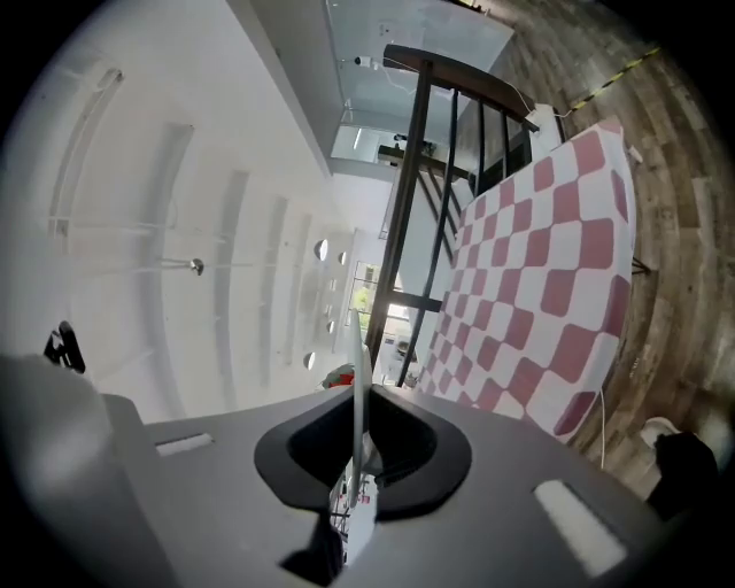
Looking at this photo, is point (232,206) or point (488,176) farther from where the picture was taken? Point (232,206) is more distant.
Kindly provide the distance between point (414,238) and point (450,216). Best guess: 0.62 metres.
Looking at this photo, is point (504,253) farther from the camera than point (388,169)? No
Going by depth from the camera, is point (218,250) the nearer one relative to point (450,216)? No
